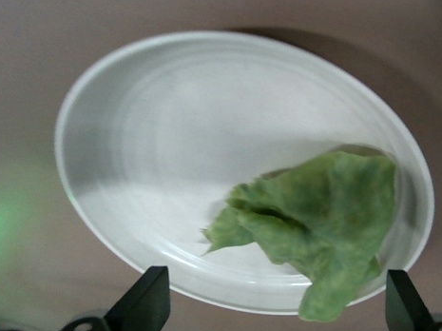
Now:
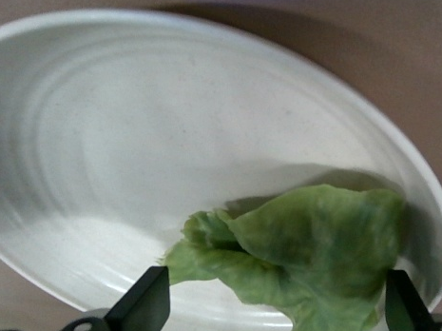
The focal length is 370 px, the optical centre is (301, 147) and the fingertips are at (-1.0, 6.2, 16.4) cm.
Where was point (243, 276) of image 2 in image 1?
[276, 231]
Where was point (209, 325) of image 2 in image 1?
[241, 288]
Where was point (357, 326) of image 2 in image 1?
[365, 265]
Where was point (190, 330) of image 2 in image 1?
[226, 292]
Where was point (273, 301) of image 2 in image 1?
[298, 251]
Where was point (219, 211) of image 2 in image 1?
[256, 181]
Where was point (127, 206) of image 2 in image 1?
[184, 182]
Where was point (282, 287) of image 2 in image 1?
[305, 240]
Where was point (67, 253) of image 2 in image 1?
[133, 223]
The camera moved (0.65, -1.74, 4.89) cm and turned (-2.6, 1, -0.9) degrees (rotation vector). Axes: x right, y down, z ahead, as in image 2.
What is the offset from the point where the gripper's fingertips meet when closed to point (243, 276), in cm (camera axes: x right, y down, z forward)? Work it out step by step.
Same point in image 1: (276, 231)
Lens distortion: small
Without the rotation = (276, 231) rotated by (2.6, -1, 0.9) degrees = (269, 213)
Disparity in y = 213 − 276 = -63 px
Pixels from centre = 213 − 147 = 66 px
Depth = (focal length × move down − pixels from centre × move ahead) / disparity = (370 × (-1.74) − 66 × 4.89) / (-63) = (-643.8 − 322.74) / (-63) = -966.54 / (-63) = 15.3 cm
Right of the camera = (x − centre x) × depth / focal length = (243 − 301) × 15.3 / 370 = -2.4 cm
Down from the camera = (y − centre y) × depth / focal length = (276 − 147) × 15.3 / 370 = 5.3 cm
From the fingertips = (right, down, depth) − fingertips = (-2.4, 5.3, 15.3) − (-1.0, 6.2, 16.4) = (-1.4, -0.9, -1.1) cm
Would the fingertips close on that exact spot? yes
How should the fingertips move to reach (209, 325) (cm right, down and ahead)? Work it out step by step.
Same point in image 1: (241, 288)
Lens distortion: small
Without the rotation = (241, 288) rotated by (2.6, -1, 0.9) degrees = (233, 268)
Disparity in y = 268 − 325 = -57 px
Pixels from centre = 268 − 147 = 121 px
Depth = (focal length × move down − pixels from centre × move ahead) / disparity = (370 × (-1.74) − 121 × 4.89) / (-57) = (-643.8 − 591.69) / (-57) = -1235.49 / (-57) = 21.7 cm
Right of the camera = (x − centre x) × depth / focal length = (209 − 301) × 21.7 / 370 = -5.4 cm
Down from the camera = (y − centre y) × depth / focal length = (325 − 147) × 21.7 / 370 = 10.4 cm
From the fingertips = (right, down, depth) − fingertips = (-5.4, 10.4, 21.7) − (-1.0, 6.2, 16.4) = (-4.4, 4.2, 5.3) cm
Would the fingertips close on that exact spot? no
